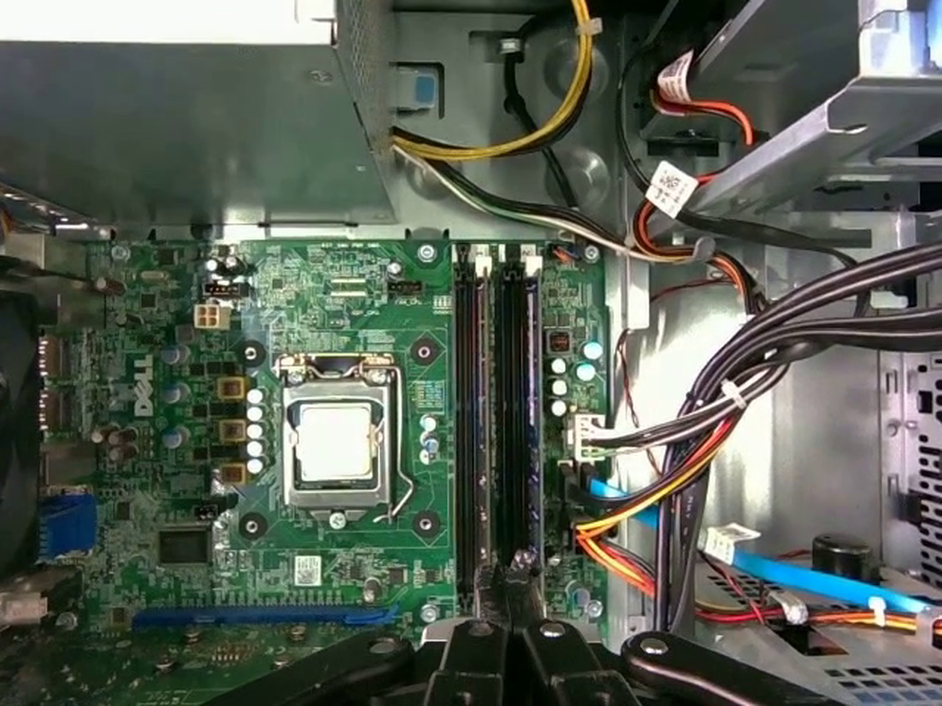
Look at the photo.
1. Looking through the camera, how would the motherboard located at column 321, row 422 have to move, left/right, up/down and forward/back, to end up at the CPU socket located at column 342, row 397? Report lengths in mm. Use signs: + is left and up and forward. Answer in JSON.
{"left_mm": -8, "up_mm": 11, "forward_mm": 2}
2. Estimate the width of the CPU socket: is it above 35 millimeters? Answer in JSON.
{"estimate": true}
